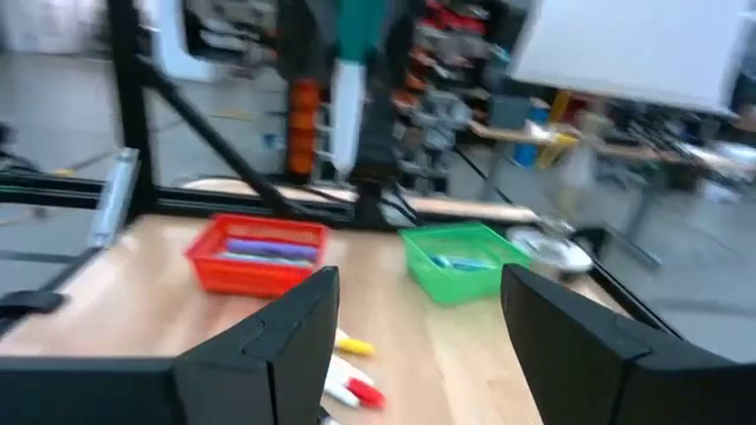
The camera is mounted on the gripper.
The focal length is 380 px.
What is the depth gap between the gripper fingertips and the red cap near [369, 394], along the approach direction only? 6.6 in
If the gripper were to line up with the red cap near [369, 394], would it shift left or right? left
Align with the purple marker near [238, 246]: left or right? left
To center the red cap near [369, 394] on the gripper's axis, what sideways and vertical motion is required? left 0.8 in / down 8.5 in
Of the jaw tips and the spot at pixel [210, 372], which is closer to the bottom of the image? the spot at pixel [210, 372]
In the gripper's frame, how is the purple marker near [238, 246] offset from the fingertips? left 7.8 in / down 6.3 in / forward 14.1 in
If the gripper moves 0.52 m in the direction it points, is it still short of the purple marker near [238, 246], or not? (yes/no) no
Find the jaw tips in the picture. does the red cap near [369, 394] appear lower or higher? lower
